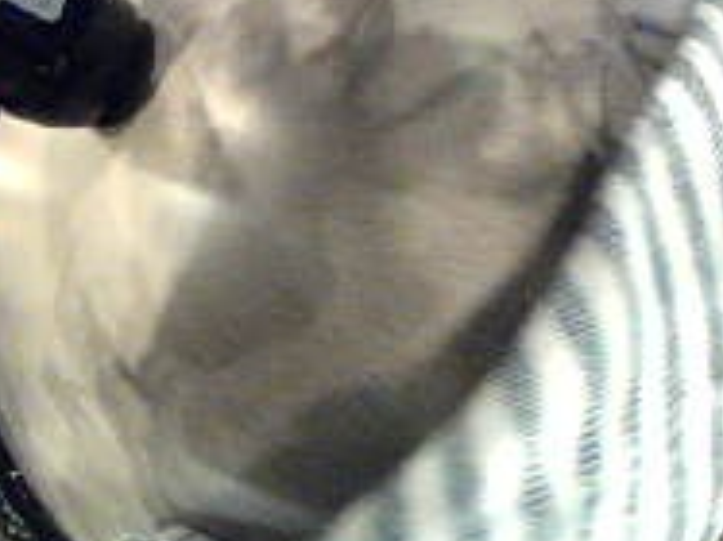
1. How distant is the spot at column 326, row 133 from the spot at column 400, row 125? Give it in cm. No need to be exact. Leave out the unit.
2
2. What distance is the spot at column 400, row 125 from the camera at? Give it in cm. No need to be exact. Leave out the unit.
6
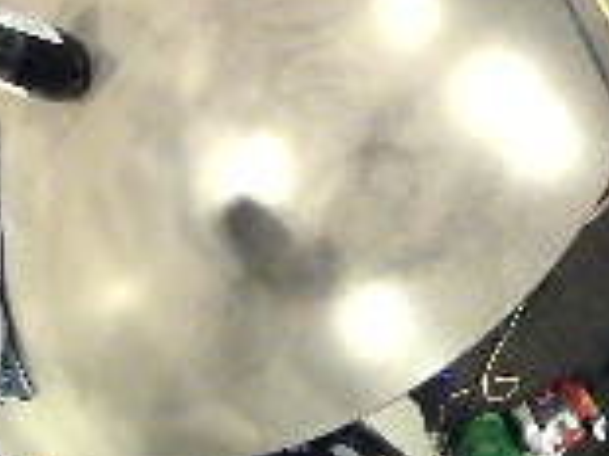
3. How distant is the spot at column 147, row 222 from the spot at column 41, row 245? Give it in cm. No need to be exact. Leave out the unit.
12
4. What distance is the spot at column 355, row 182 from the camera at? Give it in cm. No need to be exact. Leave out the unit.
14
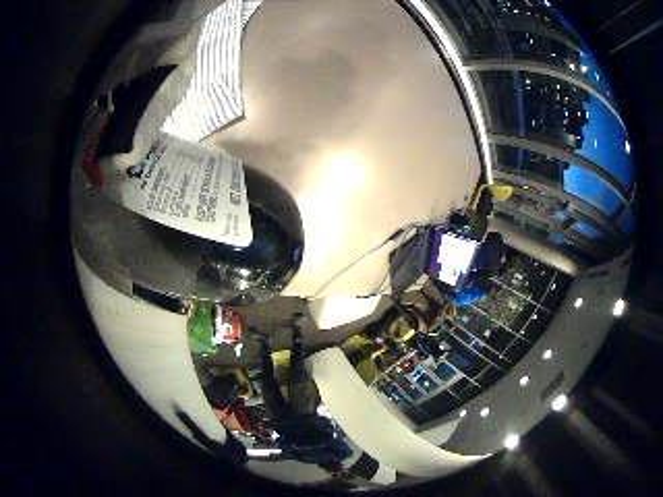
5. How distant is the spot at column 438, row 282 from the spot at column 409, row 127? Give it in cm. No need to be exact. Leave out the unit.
169
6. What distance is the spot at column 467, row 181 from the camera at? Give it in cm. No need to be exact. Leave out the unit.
81
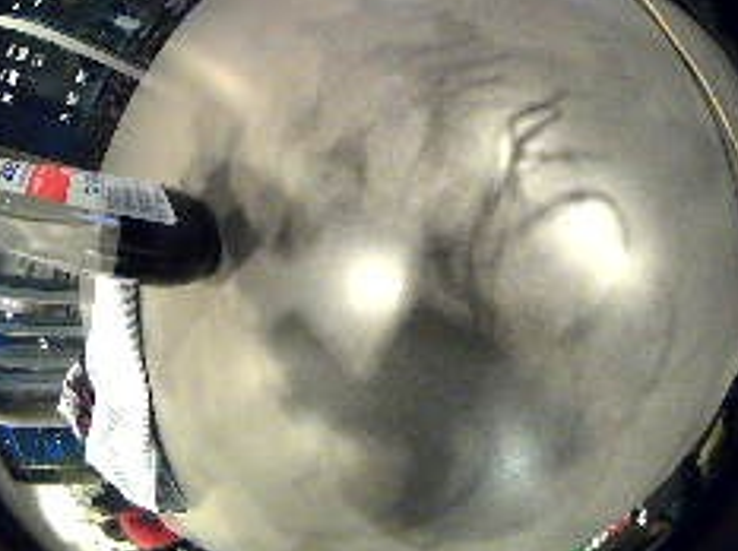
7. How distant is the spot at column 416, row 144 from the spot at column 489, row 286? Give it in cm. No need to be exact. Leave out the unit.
6
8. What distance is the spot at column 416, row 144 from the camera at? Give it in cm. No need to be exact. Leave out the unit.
9
